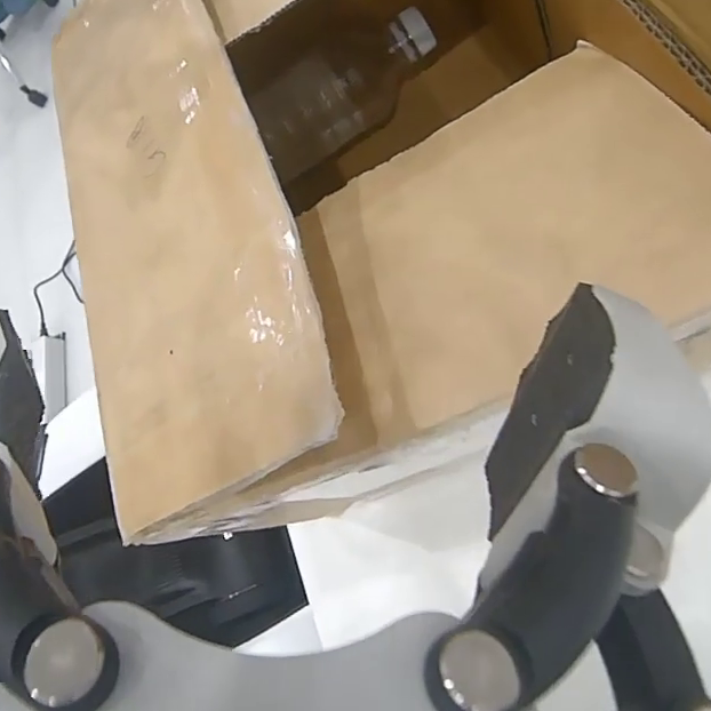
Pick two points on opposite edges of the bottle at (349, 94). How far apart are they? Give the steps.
Actual span: about 6.8 cm
Edge pixels: (318, 45), (372, 130)
Apparent span = sqrt((372 - 318)^2 + (130 - 45)^2) = 101 px
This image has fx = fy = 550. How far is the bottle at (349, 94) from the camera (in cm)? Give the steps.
Depth = focal length * actual span / apparent span = 550 * 6.8 / 101 = 37.0 cm
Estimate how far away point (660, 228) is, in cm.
13.5
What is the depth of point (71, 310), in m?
1.476
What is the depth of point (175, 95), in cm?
23.8
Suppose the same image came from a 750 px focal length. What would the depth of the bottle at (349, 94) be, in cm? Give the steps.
Depth = focal length * actual span / apparent span = 750 * 6.8 / 101 = 50.5 cm
